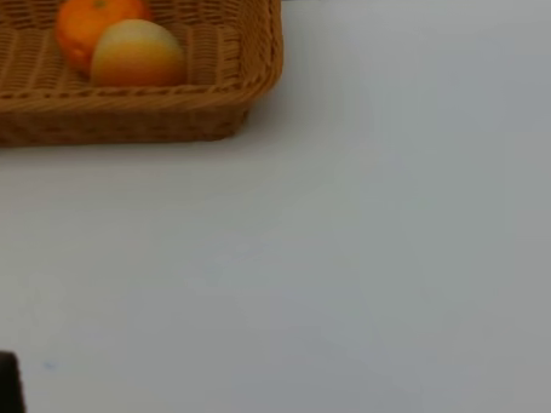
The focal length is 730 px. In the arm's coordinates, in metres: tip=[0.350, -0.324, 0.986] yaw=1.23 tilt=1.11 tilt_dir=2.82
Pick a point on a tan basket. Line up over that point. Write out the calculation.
Tan basket: pixel (78, 118)
Going straight down, the gripper lands: below the picture
Offset right in the picture: about -0.153 m
Offset up in the picture: about 0.318 m
Picture right, in the arm's axes = (cos(yaw), sin(yaw)) = (cos(1.23), sin(1.23)) = (0.334, 0.942)
Picture up, in the arm's axes = (-sin(yaw), cos(yaw)) = (-0.942, 0.334)
Move = offset right * picture right + offset up * picture up = -0.153 * (0.334, 0.942) + 0.318 * (-0.942, 0.334) = (-0.351, -0.038) m
Target = tip + move = (0.350, -0.324) + (-0.351, -0.038) = (-0.001, -0.362) m
Distance to move = sqrt((-0.351)^2 + (-0.038)^2) = 0.353 m
Lined up before the move (within 0.02 m)? 0.353 >= 0.02, so no
